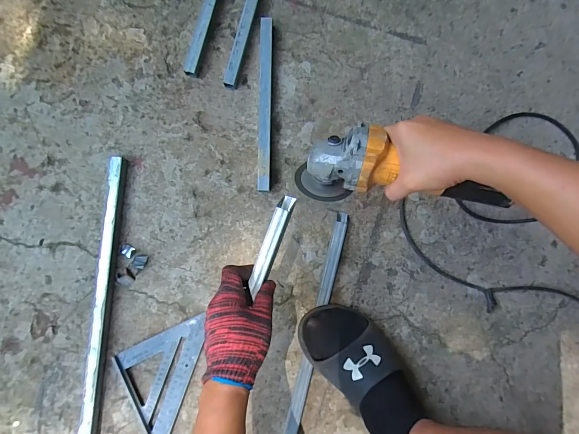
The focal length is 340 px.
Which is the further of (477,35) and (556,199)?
(477,35)

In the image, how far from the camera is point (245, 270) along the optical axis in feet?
1.447

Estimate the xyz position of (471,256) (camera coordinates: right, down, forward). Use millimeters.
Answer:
(315, 68, 582)

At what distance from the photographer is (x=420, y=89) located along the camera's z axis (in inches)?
23.14

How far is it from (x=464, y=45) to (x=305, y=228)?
0.428 meters

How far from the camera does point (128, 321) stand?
1.835 feet

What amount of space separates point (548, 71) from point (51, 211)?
0.891 metres

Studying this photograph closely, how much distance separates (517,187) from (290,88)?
0.399 m

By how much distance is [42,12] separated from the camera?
58.0 cm

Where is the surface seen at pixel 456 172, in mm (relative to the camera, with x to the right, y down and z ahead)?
(173, -46, 347)

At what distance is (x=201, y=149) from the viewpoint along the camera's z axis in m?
0.577

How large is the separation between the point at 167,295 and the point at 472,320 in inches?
20.47

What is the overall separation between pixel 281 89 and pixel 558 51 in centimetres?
49.2

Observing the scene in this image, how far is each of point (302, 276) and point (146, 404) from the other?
1.064 feet

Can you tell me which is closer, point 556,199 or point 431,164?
point 556,199

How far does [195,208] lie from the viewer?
0.573m

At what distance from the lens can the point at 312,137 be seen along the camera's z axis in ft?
1.914

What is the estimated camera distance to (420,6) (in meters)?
0.593

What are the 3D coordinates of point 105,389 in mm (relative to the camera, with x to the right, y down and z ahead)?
(-301, 283, 548)

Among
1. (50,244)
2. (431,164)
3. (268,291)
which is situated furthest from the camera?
(50,244)

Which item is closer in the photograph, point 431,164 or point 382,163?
point 431,164

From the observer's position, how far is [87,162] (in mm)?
570

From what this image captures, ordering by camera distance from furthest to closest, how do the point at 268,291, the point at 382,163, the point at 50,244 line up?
1. the point at 50,244
2. the point at 268,291
3. the point at 382,163
